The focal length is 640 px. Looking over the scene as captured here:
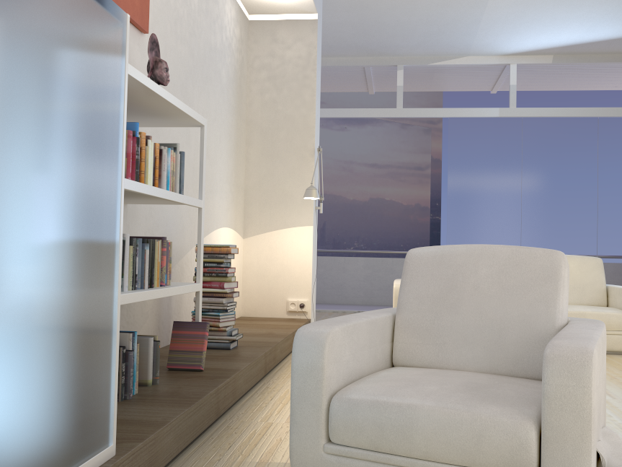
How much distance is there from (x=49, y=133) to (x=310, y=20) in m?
5.26

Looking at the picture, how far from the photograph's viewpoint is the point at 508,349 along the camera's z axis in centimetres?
229

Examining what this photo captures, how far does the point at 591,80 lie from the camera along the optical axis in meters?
9.51

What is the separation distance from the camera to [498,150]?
28.6 ft

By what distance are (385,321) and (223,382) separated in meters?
1.07

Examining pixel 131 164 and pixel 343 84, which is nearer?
pixel 131 164

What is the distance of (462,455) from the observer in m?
1.80

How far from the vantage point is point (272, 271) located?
643 centimetres

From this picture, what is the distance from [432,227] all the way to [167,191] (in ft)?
45.5

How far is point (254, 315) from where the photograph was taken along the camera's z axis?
21.1 feet

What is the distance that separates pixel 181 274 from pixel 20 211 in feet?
10.4

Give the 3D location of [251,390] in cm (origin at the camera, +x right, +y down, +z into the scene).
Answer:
(-35, 92, 375)

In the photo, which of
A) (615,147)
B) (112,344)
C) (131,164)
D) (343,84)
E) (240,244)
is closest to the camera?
(112,344)

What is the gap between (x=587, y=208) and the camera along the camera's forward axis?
8531 mm

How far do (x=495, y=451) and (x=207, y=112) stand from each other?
13.2 feet

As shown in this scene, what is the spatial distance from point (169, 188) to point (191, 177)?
1630 mm

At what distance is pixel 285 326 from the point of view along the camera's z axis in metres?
5.65

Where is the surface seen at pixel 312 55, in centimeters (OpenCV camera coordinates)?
(2, -180, 645)

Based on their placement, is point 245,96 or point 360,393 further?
point 245,96

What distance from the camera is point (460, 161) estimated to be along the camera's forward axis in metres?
8.77

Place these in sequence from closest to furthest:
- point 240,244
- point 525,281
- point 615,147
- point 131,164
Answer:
1. point 525,281
2. point 131,164
3. point 240,244
4. point 615,147

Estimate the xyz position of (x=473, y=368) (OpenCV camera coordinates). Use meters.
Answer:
(0.60, 0.50, 2.34)
